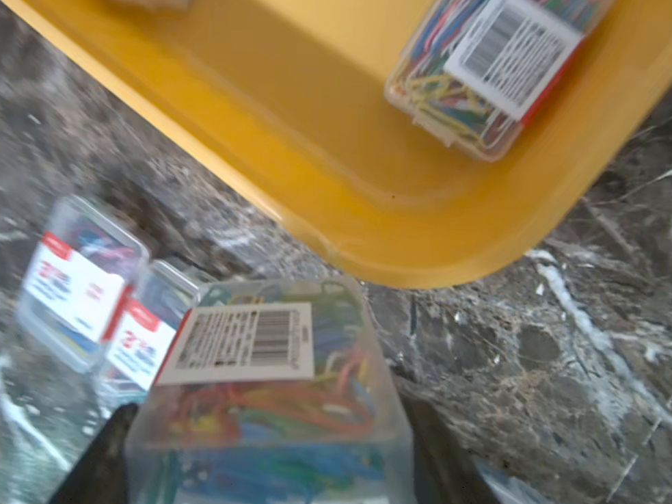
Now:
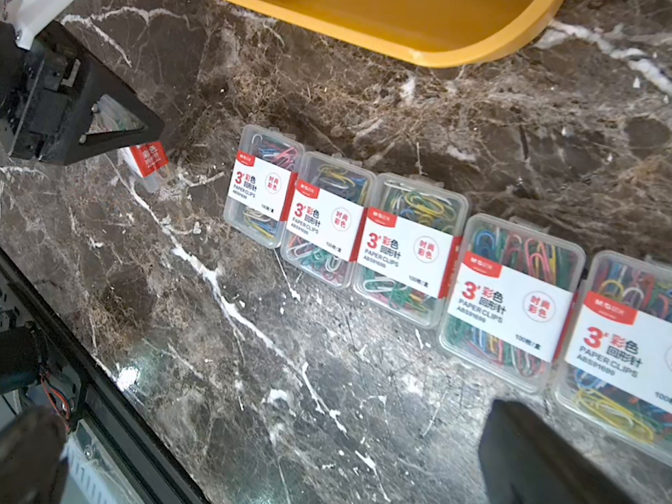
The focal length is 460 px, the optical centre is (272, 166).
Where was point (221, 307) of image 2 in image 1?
[2, 407]
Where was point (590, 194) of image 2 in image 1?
[469, 392]
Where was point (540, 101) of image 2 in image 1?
hidden
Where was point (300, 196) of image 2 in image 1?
[131, 322]
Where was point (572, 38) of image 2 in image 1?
hidden
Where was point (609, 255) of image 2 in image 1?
hidden
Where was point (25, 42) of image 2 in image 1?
moved
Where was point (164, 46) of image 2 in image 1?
out of view
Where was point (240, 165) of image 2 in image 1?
[49, 252]
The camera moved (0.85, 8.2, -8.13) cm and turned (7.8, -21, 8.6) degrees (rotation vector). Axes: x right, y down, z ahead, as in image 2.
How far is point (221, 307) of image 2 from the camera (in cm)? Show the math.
Match in image 1: (2, 407)
Lens distortion: small, but non-square pixels can throw off triangulation
Depth by eye ≈ 37.0 cm
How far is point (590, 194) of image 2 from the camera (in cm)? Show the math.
Match in image 1: (469, 392)
Lens distortion: small, but non-square pixels can throw off triangulation
Depth by eye ≈ 21.9 cm
